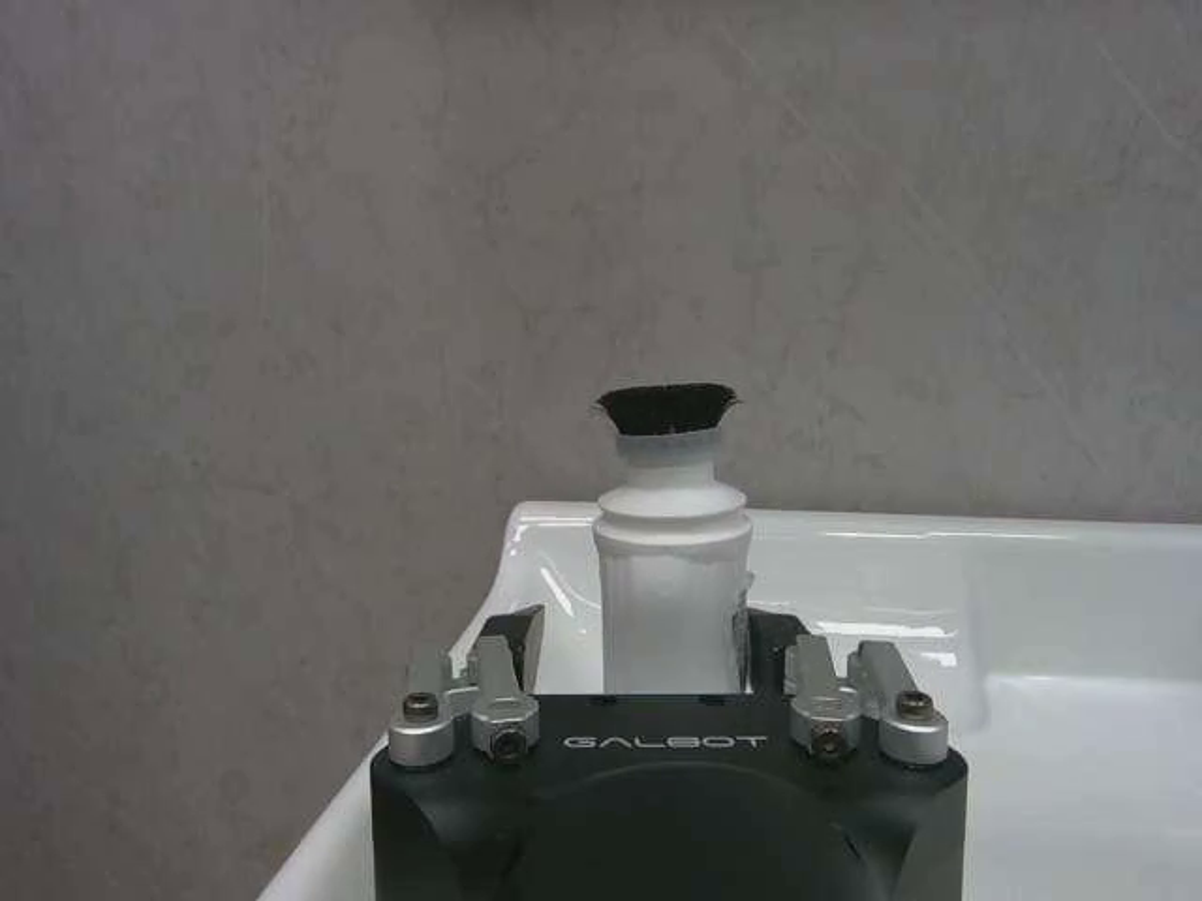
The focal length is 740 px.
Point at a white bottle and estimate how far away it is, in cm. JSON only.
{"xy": [669, 530], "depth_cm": 16.9}
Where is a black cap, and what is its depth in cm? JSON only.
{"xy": [648, 408], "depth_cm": 17.4}
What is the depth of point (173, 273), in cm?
40.4
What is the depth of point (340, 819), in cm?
18.1
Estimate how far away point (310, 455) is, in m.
0.413
